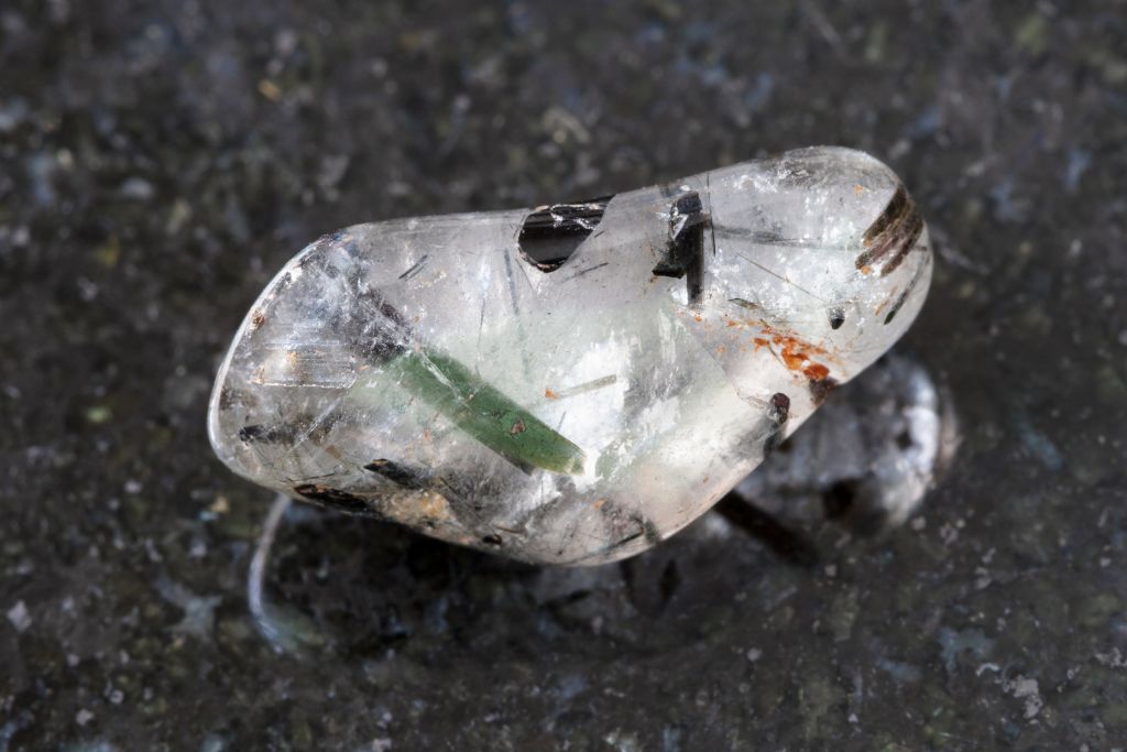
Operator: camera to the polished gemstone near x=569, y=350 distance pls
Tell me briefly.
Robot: The distance from the camera to the polished gemstone near x=569, y=350 is 5.8 centimetres.
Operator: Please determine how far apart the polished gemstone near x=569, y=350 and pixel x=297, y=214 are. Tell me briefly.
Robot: From the polished gemstone near x=569, y=350 to pixel x=297, y=214 it is 1.8 centimetres.
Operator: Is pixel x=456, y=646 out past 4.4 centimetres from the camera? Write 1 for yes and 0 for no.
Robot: 1
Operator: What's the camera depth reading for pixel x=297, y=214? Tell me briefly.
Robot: The depth of pixel x=297, y=214 is 7.2 centimetres.
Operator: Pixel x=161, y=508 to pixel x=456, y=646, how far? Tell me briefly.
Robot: The straight-line distance between pixel x=161, y=508 and pixel x=456, y=646 is 1.1 centimetres.
